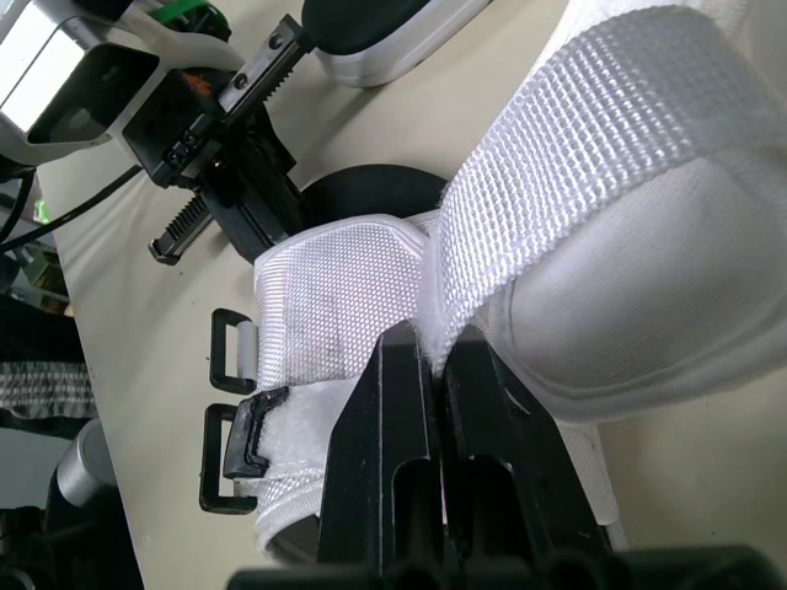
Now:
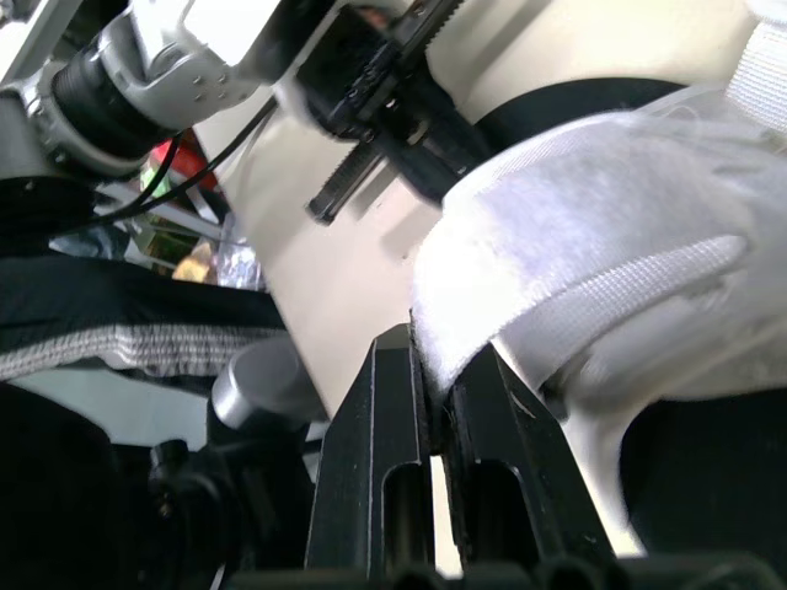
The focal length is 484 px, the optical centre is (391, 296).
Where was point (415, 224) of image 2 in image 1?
hidden
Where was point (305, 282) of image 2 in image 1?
[160, 322]
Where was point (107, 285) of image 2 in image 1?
out of view
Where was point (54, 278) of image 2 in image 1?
out of view
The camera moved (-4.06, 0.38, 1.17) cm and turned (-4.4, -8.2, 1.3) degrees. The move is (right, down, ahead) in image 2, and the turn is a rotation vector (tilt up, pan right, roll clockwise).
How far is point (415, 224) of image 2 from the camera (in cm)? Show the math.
Same point in image 1: hidden, so can't triangulate
Estimated depth ≈ 24.0 cm
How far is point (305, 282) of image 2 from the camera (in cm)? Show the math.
Same point in image 1: (160, 322)
Lens distortion: small
Without the rotation = (160, 322) rotated by (4.4, 8.2, -1.3) degrees = (241, 289)
Parallax in x = 241 - 305 = -64 px
Pixels from centre = 241 - 391 = -150 px
Depth = (focal length * move right - pixels from centre * move ahead) / parallax = (484 * (-4.06) - (-150) * 1.17) / (-64) = (-1965.04 - (-175.5)) / (-64) = -1789.54 / (-64) = 28.0 cm
